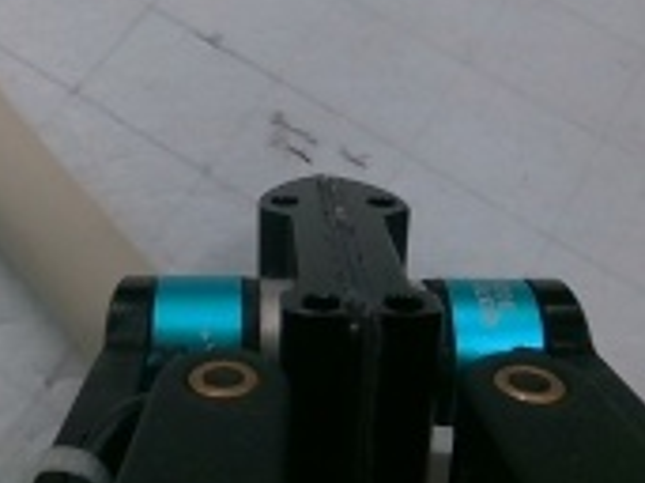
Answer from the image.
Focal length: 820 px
1. how far away is the point at (x=480, y=424) from the camera in this shot
Reply in plain English.
It's 0.066 metres away.
2. how far away is the point at (x=92, y=130) from the camera in this shot
Reply in plain English.
It's 0.118 metres away.
3. how far away is the point at (x=130, y=103) from the camera in this shot
Reply in plain English.
It's 0.120 metres away.
4. how far away is the point at (x=594, y=69) from the camera in this shot
Reply in plain English.
It's 0.134 metres away.
5. how far away is the point at (x=375, y=107) from the camera in this shot
Reply in plain English.
It's 0.126 metres away.
6. how far away is the point at (x=213, y=239) from the camera in this shot
Reply in plain English.
It's 0.114 metres away.
7. How far back from the lens is the point at (x=73, y=126)? Reply in plain English.
About 0.118 metres.
